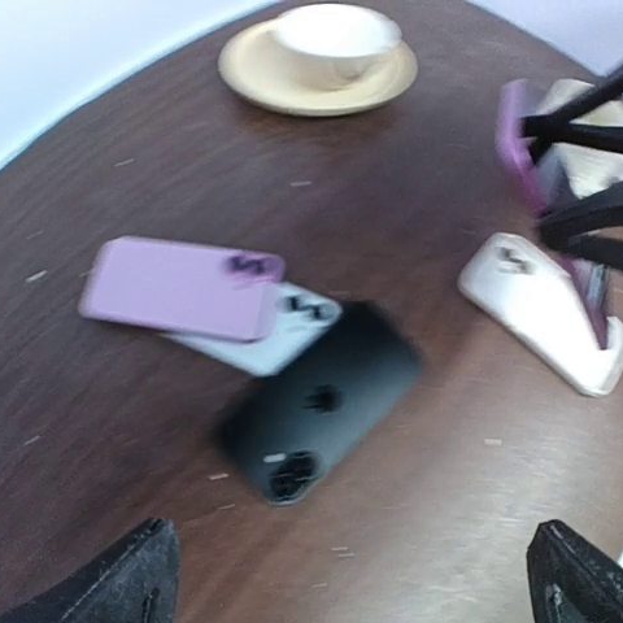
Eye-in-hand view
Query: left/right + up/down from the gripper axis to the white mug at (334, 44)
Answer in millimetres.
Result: left by 21 mm / up by 183 mm
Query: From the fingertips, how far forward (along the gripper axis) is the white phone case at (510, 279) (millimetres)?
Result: 279 mm
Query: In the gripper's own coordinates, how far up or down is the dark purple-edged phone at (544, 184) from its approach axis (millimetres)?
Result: up by 72 mm
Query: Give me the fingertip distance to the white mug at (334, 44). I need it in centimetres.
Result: 42.2 cm
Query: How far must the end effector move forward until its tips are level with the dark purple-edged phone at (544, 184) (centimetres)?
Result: 11.2 cm
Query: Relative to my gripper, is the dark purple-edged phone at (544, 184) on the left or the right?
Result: right
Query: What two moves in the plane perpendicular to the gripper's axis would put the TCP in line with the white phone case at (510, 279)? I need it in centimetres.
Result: right by 13.3 cm / down by 2.5 cm
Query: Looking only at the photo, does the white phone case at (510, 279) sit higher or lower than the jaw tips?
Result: higher
